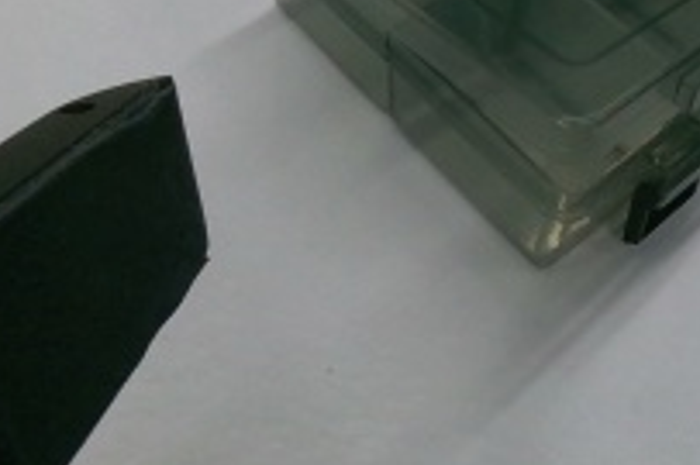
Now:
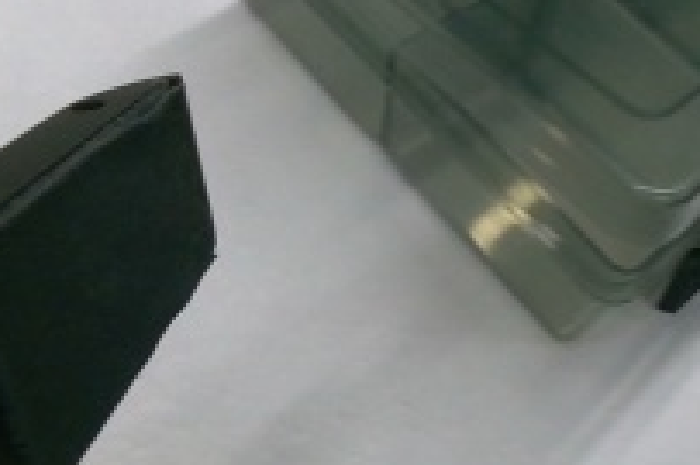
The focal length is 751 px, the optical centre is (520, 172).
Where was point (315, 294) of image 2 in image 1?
[336, 235]
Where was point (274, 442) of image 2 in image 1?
[303, 346]
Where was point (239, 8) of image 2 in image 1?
[275, 13]
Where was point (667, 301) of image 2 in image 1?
[629, 233]
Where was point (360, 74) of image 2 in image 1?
[368, 57]
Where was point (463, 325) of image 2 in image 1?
[457, 258]
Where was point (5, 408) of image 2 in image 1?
on the gripper
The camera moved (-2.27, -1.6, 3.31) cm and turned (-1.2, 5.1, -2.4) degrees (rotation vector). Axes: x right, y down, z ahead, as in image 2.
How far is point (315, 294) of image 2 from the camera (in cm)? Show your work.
In image 1: (336, 235)
Lens distortion: small
With the camera's turn undone = (336, 235) rotated by (1.2, -5.1, 2.4) degrees = (261, 211)
Disparity in y = 211 - 294 = -83 px
Pixels from centre = 211 - 172 = 39 px
Depth = (focal length * move down - pixels from centre * move ahead) / disparity = (751 * (-1.6) - 39 * 3.31) / (-83) = (-1201.6 - 129.09) / (-83) = -1330.69 / (-83) = 16.0 cm
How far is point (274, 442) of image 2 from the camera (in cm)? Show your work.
In image 1: (303, 346)
Lens distortion: small
With the camera's turn undone = (303, 346) rotated by (1.2, -5.1, 2.4) degrees = (223, 324)
Disparity in y = 324 - 442 = -118 px
Pixels from centre = 324 - 172 = 152 px
Depth = (focal length * move down - pixels from centre * move ahead) / disparity = (751 * (-1.6) - 152 * 3.31) / (-118) = (-1201.6 - 503.12) / (-118) = -1704.72 / (-118) = 14.4 cm
